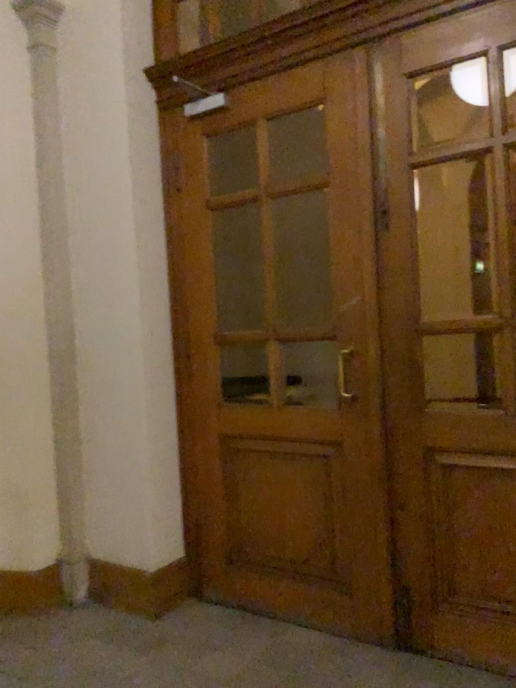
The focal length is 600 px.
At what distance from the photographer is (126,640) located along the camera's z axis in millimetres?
2834

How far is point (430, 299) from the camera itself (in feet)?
8.25

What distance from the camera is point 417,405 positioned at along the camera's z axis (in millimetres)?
2547

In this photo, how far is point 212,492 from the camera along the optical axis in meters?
3.16

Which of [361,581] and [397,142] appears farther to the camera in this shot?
[361,581]

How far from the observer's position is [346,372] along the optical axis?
273 centimetres

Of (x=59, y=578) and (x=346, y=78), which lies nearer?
(x=346, y=78)

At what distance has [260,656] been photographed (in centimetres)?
263

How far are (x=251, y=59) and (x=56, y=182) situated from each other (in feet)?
4.09

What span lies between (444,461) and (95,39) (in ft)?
9.17

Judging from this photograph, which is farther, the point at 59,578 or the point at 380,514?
the point at 59,578

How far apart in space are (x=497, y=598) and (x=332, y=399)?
3.40ft

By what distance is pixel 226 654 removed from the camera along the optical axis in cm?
266

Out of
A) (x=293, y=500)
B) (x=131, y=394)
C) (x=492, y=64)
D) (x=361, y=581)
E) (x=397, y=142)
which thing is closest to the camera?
(x=492, y=64)

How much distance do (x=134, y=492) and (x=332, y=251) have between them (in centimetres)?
164

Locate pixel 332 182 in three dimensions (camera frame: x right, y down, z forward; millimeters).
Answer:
(336, -727, 2679)

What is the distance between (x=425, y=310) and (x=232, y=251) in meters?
1.07

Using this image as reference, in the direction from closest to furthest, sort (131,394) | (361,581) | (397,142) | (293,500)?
(397,142) < (361,581) < (293,500) < (131,394)

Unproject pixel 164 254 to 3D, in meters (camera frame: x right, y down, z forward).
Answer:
(-0.51, -0.49, 3.26)

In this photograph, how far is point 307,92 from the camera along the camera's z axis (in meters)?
2.78

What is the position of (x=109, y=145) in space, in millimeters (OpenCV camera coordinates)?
(-776, -1036, 3114)

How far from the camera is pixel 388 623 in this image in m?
2.63

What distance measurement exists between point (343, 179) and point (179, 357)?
1307 mm
